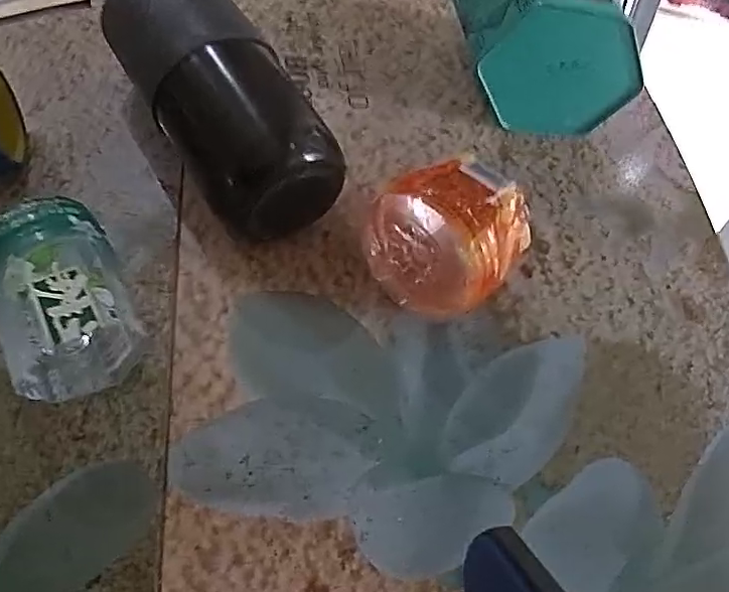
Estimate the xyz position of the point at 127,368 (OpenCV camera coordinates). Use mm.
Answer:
(-106, 33, 263)

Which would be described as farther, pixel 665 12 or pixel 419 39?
pixel 665 12

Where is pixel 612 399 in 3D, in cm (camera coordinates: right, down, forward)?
(12.6, 4.7, 28.9)

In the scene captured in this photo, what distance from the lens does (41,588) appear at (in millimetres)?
218

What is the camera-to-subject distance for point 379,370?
285mm

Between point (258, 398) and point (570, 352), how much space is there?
15.6 cm

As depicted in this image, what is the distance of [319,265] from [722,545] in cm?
25.4

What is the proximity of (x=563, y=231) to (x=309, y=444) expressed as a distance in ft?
0.60

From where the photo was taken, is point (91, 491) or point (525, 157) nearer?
point (91, 491)

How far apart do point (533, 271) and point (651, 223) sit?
0.10 meters

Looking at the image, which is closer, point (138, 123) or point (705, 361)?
point (705, 361)

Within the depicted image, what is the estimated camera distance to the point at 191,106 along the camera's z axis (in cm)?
27.7

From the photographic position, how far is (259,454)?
0.26 meters

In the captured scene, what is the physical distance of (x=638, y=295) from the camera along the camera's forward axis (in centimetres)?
32.0

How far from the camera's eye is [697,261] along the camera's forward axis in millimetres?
338

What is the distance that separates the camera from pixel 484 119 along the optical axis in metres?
0.37

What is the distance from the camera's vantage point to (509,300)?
1.016 feet

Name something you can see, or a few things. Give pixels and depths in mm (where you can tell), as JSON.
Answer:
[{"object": "orange wrapped ball", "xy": [446, 251], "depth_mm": 255}, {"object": "black cylinder", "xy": [226, 115], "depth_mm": 272}, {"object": "teal hexagonal box", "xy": [548, 30], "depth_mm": 301}, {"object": "clear glass cup", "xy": [62, 300]}]
